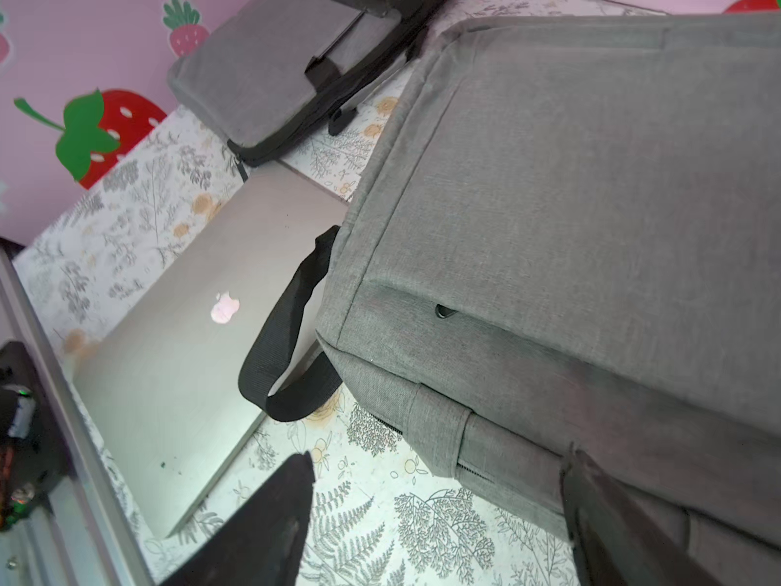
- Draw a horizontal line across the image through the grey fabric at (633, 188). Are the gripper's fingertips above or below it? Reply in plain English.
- In the image, the gripper's fingertips are below the grey fabric at (633, 188).
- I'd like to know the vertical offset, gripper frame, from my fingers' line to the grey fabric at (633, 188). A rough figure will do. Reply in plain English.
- It's 5 centimetres up.
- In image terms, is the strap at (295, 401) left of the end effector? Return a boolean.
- True
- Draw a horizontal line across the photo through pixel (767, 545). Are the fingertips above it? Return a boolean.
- True.
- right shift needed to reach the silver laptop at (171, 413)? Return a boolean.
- False
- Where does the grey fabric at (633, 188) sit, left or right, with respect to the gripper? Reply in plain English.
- Hmm, right.
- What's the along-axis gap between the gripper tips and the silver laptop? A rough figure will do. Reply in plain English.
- Still 16 centimetres.
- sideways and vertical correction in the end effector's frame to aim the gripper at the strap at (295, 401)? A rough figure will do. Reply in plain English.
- Move 12 centimetres left and 11 centimetres down.
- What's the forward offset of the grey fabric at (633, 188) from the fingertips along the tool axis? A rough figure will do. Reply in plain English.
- Roughly 14 centimetres ahead of the tips.
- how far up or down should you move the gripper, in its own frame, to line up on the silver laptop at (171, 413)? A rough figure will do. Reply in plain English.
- The gripper should go 15 centimetres down.
